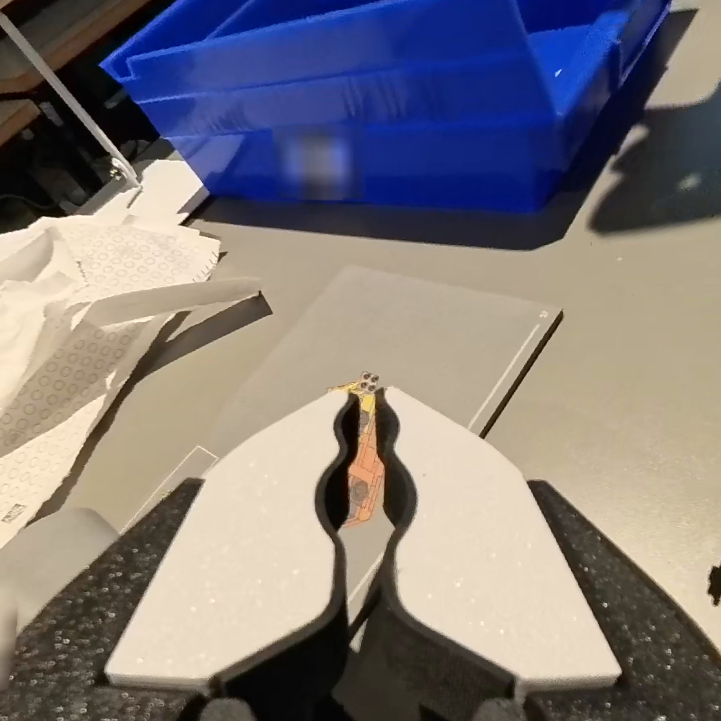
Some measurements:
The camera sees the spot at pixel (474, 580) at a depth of 7 centimeters.
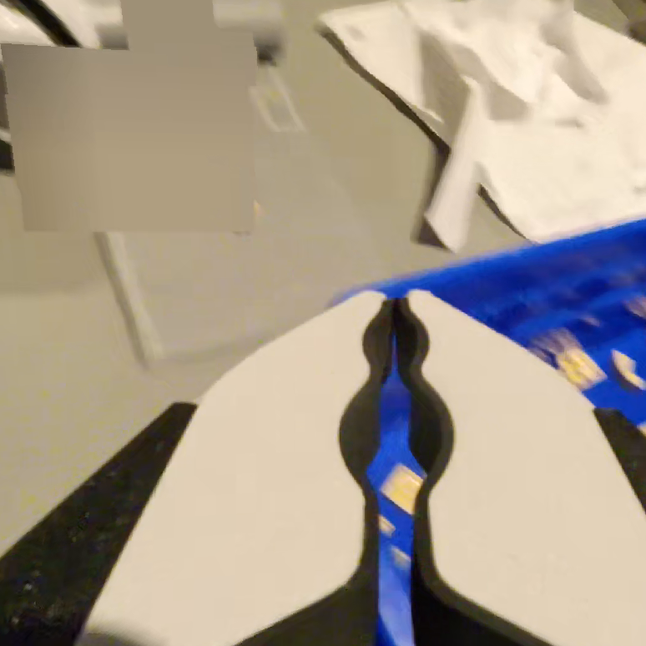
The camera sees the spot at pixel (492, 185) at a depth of 39 centimeters.
